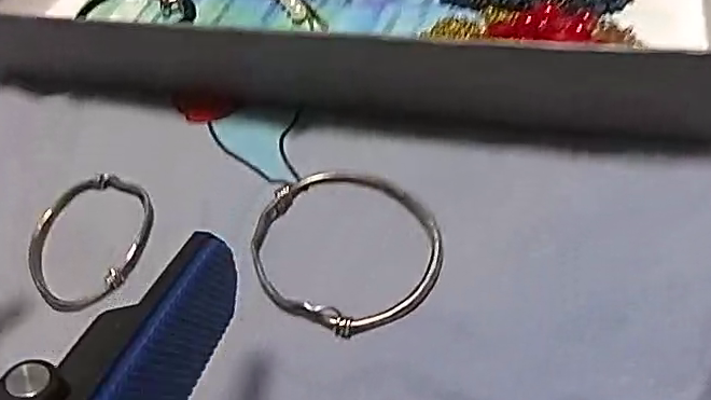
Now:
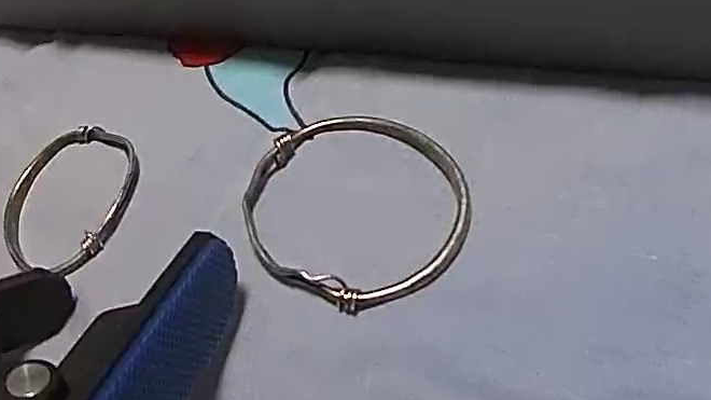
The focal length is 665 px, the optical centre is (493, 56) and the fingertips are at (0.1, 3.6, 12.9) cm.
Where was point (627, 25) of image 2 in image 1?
[577, 94]
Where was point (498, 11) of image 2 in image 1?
[465, 82]
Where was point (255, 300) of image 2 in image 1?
[261, 327]
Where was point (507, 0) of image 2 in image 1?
[472, 73]
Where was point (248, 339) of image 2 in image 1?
[257, 360]
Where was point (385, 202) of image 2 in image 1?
[372, 247]
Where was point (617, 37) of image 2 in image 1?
[567, 105]
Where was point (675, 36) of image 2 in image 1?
[617, 104]
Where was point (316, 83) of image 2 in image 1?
[308, 140]
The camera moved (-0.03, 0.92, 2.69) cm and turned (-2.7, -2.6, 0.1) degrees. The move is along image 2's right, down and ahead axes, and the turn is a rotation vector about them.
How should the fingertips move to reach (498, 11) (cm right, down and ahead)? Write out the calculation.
Same point in image 1: (465, 82)
Lens distortion: small
Corrected for the turn = (465, 82) rotated by (2.7, 2.6, -0.1) degrees = (495, 51)
Parallax in y = 51 − 11 = 40 px
Pixels from centre = 51 − 56 = -5 px
Depth = (focal length × move down − pixels from centre × move ahead) ÷ parallax = (665 × 0.92 − (-5) × 2.69) ÷ 40 = (611.8 − (-13.45)) ÷ 40 = 625.25 ÷ 40 = 15.6 cm
Right of the camera = (x − centre x) × depth ÷ focal length = (498 − 493) × 15.6 ÷ 665 = 0.1 cm
Down from the camera = (y − centre y) × depth ÷ focal length = (11 − 56) × 15.6 ÷ 665 = -1.1 cm
From the fingertips = (right, down, depth) − fingertips = (0.1, -1.1, 15.6) − (0.1, 3.6, 12.9) = (0.0, -4.7, 2.7) cm
Between the fingers? no
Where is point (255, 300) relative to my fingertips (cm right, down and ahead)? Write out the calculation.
Same point in image 1: (261, 327)
Lens distortion: too large to triangulate
Depth ≈ 12.0 cm
Right of the camera ≈ -4.7 cm
Down from the camera ≈ 4.9 cm
From the fingertips = (right, down, depth) − fingertips = (-4.7, 4.9, 12.0) − (0.1, 3.6, 12.9) = (-4.8, 1.3, -0.9) cm
Between the fingers? maybe
